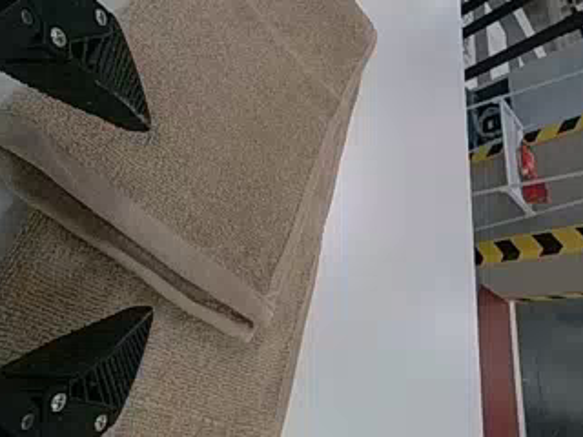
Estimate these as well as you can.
please estimate depth for the towel at (221, 137)
Options: 0.259 metres | 0.152 metres
Answer: 0.259 metres
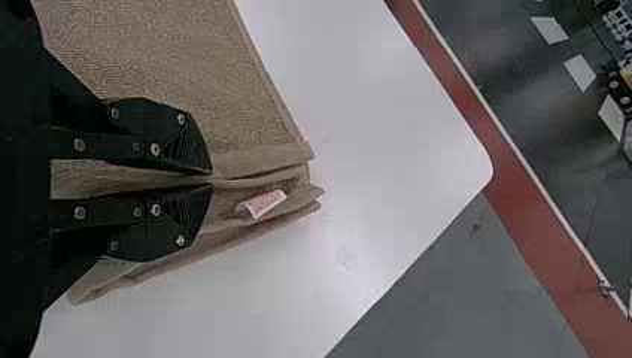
please estimate depth for the pale label at (266, 203)
Options: 0.459 metres | 0.227 metres
Answer: 0.227 metres
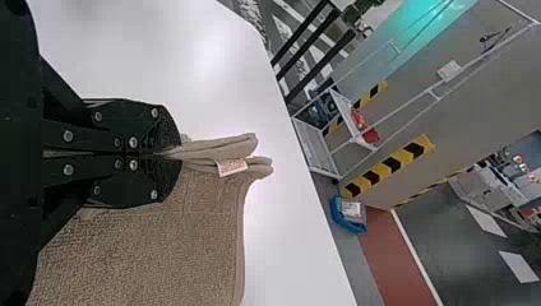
please estimate depth for point (384, 284)
Options: 1.386 metres | 2.044 metres | 0.939 metres
Answer: 2.044 metres
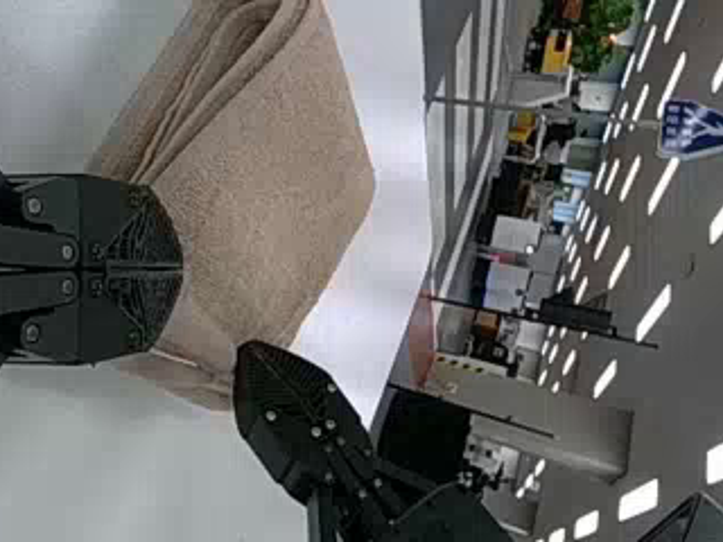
please estimate depth for the towel at (274, 193)
Options: 0.270 metres | 0.172 metres
Answer: 0.270 metres
